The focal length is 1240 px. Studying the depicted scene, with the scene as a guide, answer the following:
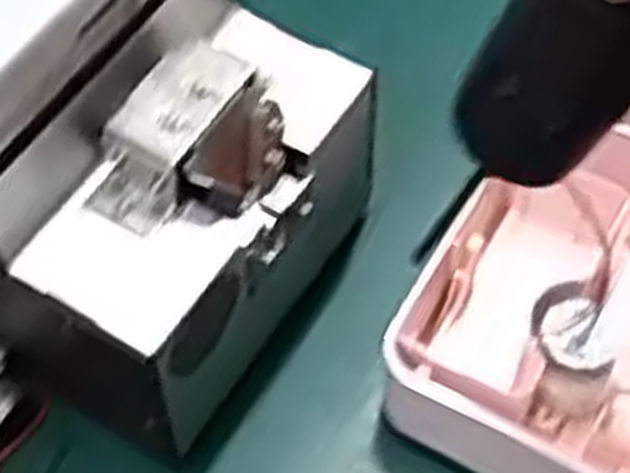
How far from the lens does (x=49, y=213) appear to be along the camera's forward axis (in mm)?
372

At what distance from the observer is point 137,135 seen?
1.191ft

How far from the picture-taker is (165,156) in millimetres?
359

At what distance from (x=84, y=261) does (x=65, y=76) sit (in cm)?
5.5

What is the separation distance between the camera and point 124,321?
356mm

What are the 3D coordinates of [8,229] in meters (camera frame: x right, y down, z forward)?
(-0.090, -0.002, 0.364)

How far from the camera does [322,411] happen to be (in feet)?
1.412

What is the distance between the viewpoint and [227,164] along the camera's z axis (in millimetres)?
372

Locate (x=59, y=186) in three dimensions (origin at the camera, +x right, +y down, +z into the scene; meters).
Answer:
(-0.077, -0.015, 0.375)

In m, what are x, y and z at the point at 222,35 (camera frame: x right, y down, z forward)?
(-0.031, -0.068, 0.416)

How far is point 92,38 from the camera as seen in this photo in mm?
352

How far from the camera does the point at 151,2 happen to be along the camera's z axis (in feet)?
1.211

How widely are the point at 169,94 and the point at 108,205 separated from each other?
0.127 feet

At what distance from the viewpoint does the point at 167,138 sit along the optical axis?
0.361 meters

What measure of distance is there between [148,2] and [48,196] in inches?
2.58

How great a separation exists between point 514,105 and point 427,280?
0.500 ft

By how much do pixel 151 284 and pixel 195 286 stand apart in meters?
0.013
